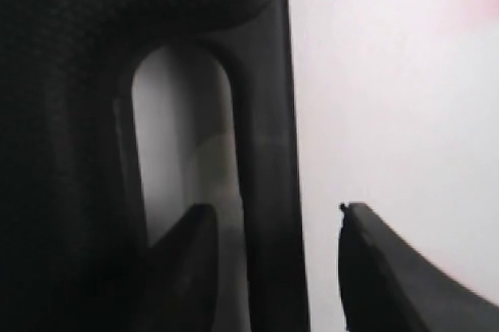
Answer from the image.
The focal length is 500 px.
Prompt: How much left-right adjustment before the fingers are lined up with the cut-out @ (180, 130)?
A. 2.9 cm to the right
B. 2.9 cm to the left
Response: B

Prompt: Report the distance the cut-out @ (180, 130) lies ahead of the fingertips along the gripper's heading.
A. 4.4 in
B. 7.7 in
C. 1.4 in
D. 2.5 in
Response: C

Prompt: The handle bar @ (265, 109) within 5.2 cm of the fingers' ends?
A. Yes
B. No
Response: A

